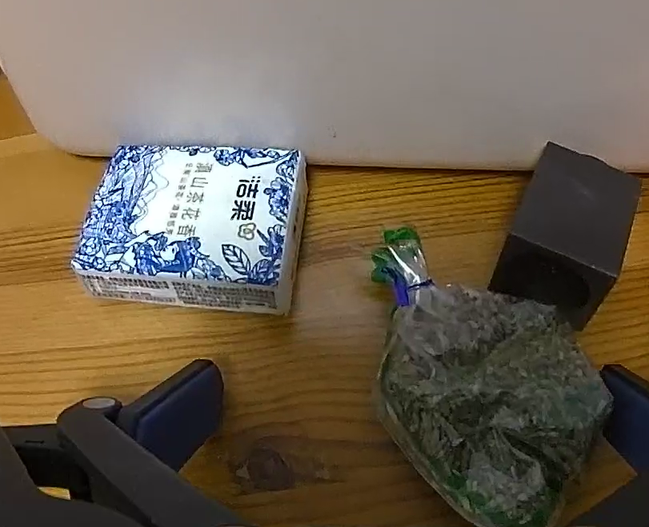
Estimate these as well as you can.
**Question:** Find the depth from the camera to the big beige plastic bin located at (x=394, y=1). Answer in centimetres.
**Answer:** 12.7cm

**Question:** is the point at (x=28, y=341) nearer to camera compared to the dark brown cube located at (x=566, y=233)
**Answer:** no

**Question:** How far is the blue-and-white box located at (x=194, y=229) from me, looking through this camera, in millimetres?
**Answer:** 158mm

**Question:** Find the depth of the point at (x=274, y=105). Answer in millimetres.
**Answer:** 162mm

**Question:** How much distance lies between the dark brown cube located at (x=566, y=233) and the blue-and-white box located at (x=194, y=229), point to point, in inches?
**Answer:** 3.8in

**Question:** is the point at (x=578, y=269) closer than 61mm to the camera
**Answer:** no

